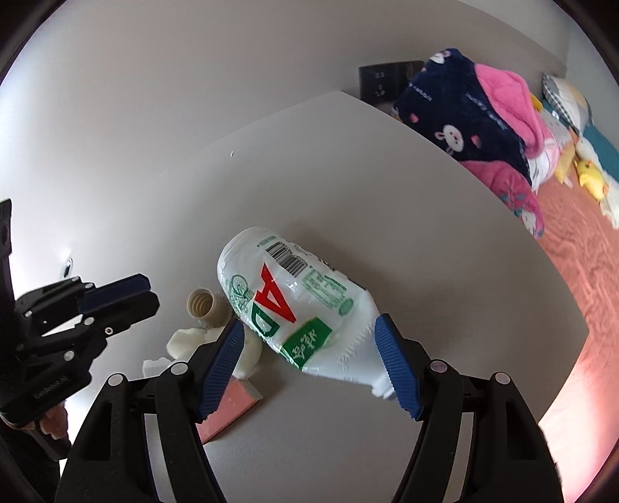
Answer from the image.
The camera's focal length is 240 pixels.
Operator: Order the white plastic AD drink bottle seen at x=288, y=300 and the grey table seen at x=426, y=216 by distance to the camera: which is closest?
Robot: white plastic AD drink bottle
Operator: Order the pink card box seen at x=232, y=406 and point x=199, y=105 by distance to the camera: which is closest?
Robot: pink card box seen at x=232, y=406
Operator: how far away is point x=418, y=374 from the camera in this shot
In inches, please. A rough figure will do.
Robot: 3
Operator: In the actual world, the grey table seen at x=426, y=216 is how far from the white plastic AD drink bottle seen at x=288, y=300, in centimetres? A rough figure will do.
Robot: 14
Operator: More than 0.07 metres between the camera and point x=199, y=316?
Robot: yes
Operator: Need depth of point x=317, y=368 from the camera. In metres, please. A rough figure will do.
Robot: 0.12
